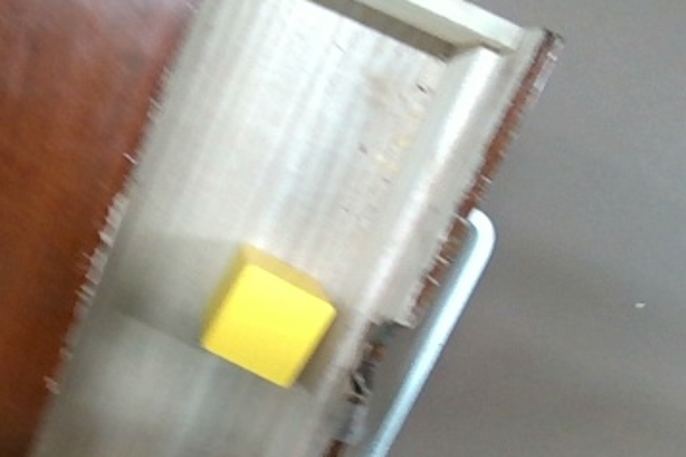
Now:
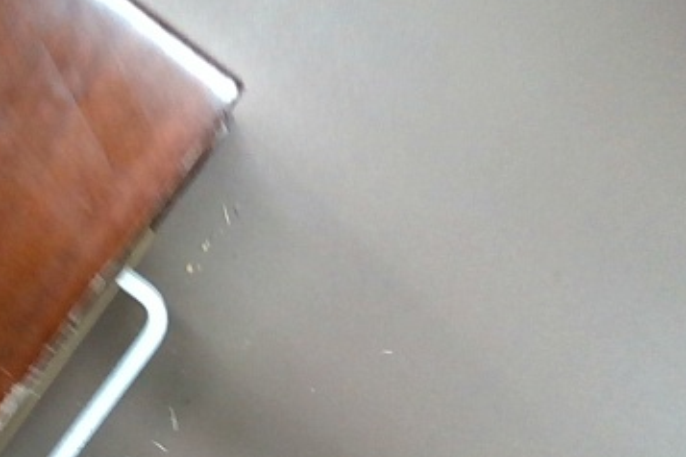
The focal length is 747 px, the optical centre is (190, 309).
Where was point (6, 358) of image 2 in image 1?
[101, 172]
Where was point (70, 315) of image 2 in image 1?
[148, 114]
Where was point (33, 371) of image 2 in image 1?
[128, 178]
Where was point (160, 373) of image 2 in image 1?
hidden
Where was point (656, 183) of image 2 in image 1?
out of view
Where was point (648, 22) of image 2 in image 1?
out of view
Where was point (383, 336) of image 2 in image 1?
hidden
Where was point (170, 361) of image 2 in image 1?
hidden
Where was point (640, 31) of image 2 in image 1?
out of view
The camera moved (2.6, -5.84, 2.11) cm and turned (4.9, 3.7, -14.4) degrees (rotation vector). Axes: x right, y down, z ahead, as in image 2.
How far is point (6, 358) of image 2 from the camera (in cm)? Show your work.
In image 1: (101, 172)
Lens distortion: small
With the camera's turn undone = (101, 172) rotated by (-4.9, -3.7, 14.4) degrees = (83, 212)
Parallax in y = 212 − 358 = -146 px
Pixels from centre = 212 − 309 = -97 px
Depth = (focal length × move down − pixels from centre × move ahead) / parallax = (747 × (-5.84) − (-97) × 2.11) / (-146) = (-4362.48 − (-204.67)) / (-146) = -4157.81 / (-146) = 28.5 cm
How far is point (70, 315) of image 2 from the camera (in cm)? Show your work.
In image 1: (148, 114)
Lens distortion: small
With the camera's turn undone = (148, 114) rotated by (-4.9, -3.7, 14.4) degrees = (142, 170)
Parallax in y = 170 − 315 = -145 px
Pixels from centre = 170 − 309 = -139 px
Depth = (focal length × move down − pixels from centre × move ahead) / parallax = (747 × (-5.84) − (-139) × 2.11) / (-145) = (-4362.48 − (-293.29)) / (-145) = -4069.19 / (-145) = 28.1 cm
